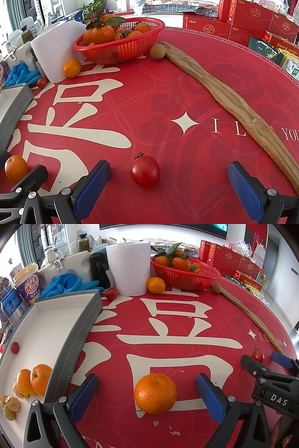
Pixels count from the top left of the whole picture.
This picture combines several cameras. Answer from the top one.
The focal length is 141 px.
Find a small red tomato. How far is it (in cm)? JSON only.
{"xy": [145, 171], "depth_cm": 9.2}
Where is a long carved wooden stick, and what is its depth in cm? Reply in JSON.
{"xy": [242, 111], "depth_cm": 13.8}
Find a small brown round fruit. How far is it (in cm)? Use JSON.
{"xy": [158, 52], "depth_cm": 19.7}
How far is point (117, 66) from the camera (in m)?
0.203
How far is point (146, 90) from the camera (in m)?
0.167
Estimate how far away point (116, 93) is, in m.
0.165
